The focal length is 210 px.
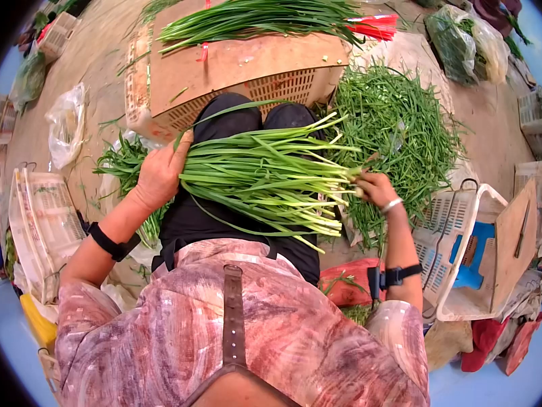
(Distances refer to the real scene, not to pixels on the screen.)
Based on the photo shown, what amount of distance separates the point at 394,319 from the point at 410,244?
171mm

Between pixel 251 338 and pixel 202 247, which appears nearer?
pixel 251 338

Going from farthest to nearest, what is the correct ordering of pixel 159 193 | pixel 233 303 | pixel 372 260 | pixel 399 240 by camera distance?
pixel 372 260 → pixel 399 240 → pixel 159 193 → pixel 233 303

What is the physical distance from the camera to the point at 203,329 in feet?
0.525

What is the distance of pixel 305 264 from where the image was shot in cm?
38.5

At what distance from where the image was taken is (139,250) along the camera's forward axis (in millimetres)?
727

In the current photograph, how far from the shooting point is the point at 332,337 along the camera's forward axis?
0.185m

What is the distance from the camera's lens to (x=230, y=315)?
0.179 m

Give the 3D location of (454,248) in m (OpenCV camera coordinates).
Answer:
(0.584, 0.143, 0.458)

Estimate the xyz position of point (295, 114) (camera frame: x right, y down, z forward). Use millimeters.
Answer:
(46, -174, 377)

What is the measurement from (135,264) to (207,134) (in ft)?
2.758

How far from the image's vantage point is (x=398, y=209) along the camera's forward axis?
37.8 cm

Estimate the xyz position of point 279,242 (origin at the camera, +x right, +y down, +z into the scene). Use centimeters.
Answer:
(1.5, 7.1, 37.5)

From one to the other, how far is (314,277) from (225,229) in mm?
202

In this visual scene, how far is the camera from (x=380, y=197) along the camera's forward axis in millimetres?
399

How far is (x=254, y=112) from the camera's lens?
37.0cm

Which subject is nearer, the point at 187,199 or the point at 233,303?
the point at 233,303

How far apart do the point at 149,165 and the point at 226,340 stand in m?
0.282

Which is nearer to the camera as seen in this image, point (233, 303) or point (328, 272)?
point (233, 303)

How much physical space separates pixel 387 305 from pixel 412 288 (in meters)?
0.080

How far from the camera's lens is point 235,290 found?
0.681 feet

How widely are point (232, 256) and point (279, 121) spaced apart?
26.0 centimetres

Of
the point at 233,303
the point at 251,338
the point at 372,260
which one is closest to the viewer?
the point at 251,338
